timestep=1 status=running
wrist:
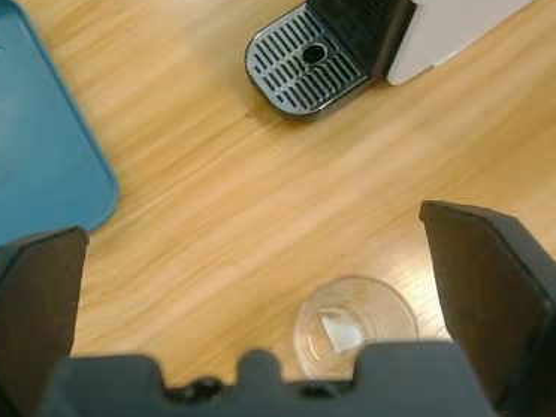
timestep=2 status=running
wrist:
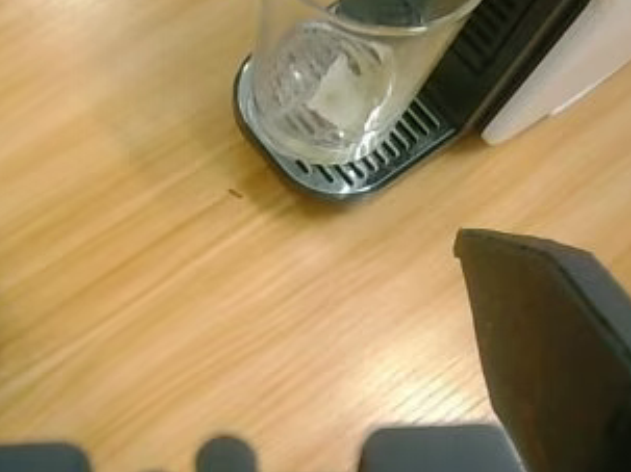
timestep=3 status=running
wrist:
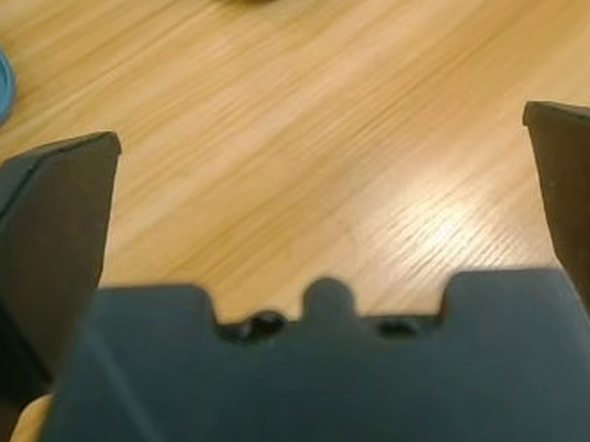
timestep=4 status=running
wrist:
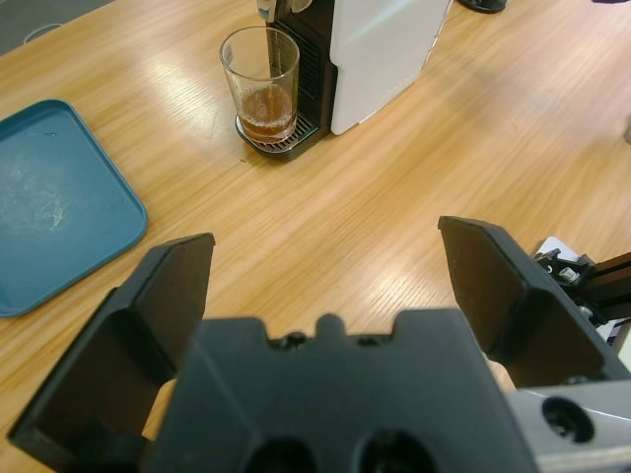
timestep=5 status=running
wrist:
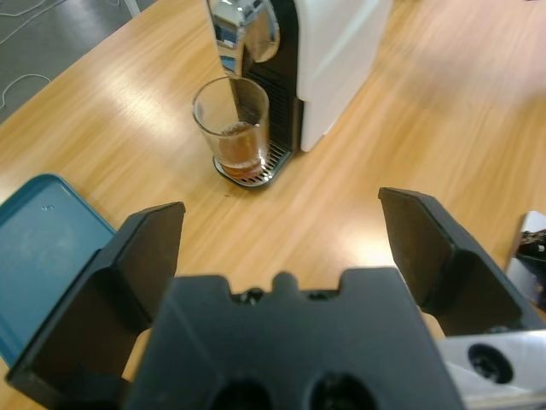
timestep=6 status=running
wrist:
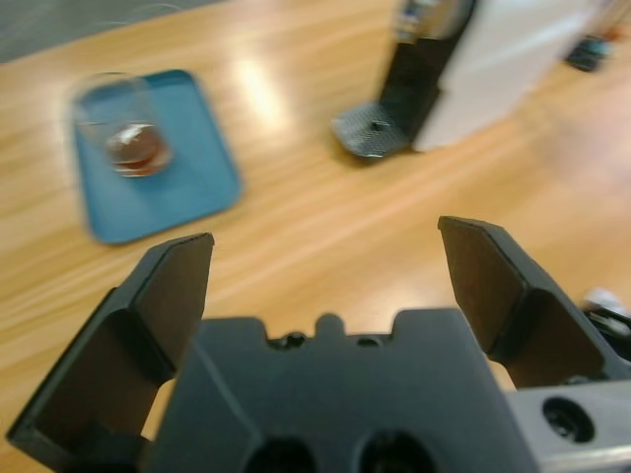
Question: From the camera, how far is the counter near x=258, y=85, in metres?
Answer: 0.426 meters

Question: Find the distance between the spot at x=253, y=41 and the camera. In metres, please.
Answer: 0.460 meters

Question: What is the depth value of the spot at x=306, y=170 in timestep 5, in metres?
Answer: 0.341 meters

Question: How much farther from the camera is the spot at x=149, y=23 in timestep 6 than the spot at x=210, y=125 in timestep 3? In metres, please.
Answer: 0.135 meters

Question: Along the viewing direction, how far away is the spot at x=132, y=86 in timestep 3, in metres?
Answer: 0.319 meters

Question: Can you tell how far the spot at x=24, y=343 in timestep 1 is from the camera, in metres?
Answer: 0.083 meters

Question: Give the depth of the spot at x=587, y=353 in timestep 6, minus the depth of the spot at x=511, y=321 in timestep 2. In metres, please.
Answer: -0.046 meters

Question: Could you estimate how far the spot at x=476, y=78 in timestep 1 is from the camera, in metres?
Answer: 0.396 meters

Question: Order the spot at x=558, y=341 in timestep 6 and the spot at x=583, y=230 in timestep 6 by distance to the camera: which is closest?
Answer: The spot at x=558, y=341 in timestep 6

